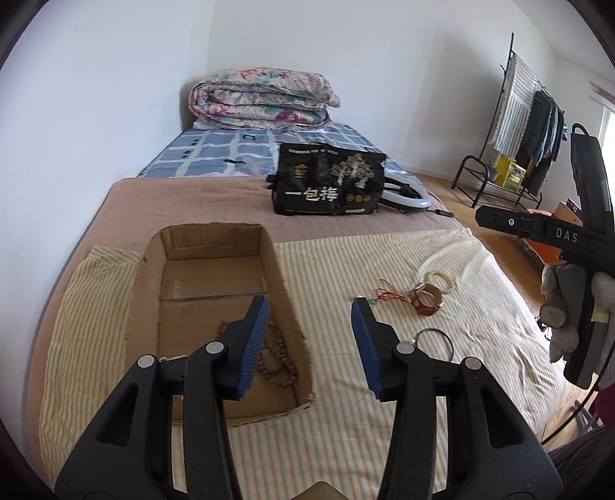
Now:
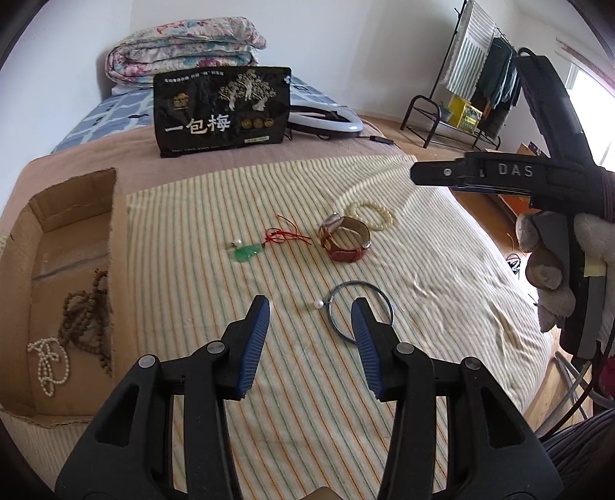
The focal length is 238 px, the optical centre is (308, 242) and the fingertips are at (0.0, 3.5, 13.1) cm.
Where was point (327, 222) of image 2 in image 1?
[416, 287]
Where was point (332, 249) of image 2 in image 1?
[419, 306]
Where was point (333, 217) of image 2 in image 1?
[420, 284]
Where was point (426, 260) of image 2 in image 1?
[475, 316]
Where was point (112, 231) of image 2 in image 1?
[283, 281]
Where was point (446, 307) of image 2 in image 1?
[486, 349]
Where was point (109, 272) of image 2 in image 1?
[297, 314]
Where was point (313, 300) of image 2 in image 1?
[408, 339]
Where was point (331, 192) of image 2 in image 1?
[414, 262]
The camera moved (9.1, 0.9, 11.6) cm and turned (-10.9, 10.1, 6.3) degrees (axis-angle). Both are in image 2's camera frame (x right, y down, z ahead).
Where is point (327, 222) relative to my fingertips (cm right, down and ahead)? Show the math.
Match in image 1: (416, 287)
Lens distortion: too large to triangulate
Depth ≈ 26.1 cm
Right of the camera = (x − centre x) × depth / focal length = (327 − 308) × 26.1 / 238 = 2.1 cm
Down from the camera = (y − centre y) × depth / focal length = (222 − 242) × 26.1 / 238 = -2.2 cm
From the fingertips = (right, down, depth) − fingertips = (2.1, -2.2, 26.1) − (0.0, 3.5, 13.1) = (2.1, -5.7, 13.0) cm
Between the fingers? no
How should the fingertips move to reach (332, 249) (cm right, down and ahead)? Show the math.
Match in image 1: (419, 306)
Lens distortion: too large to triangulate
Depth ≈ 24.9 cm
Right of the camera = (x − centre x) × depth / focal length = (332 − 308) × 24.9 / 238 = 2.5 cm
Down from the camera = (y − centre y) × depth / focal length = (249 − 242) × 24.9 / 238 = 0.7 cm
From the fingertips = (right, down, depth) − fingertips = (2.5, 0.7, 24.9) − (0.0, 3.5, 13.1) = (2.5, -2.8, 11.8) cm
Between the fingers? no
